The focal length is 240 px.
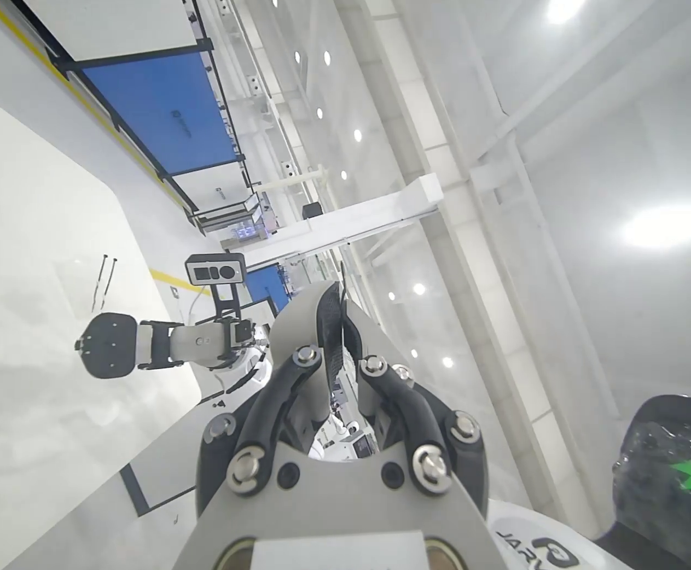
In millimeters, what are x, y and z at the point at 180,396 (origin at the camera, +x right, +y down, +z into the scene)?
(-363, 245, 516)

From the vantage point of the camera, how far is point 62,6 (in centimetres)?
111.9

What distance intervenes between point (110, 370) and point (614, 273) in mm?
3148

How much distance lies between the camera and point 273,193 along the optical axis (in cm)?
414.8

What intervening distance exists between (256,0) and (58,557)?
6.389m

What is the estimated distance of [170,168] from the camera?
2252 millimetres

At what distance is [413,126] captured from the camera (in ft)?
9.463

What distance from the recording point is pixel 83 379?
12.78 inches

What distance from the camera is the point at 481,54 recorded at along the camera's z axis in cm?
256.3

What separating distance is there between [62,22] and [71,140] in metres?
0.563

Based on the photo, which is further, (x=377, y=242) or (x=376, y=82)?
(x=377, y=242)

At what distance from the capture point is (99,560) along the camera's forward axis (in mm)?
767

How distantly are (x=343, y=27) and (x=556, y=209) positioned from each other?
11.486 ft

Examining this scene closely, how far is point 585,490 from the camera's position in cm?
291.1

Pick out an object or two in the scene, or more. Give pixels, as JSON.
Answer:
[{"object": "tie", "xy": [343, 292]}]

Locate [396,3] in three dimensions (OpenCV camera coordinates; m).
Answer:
(0.605, -3.422, 3.051)

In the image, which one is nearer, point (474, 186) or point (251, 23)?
point (474, 186)
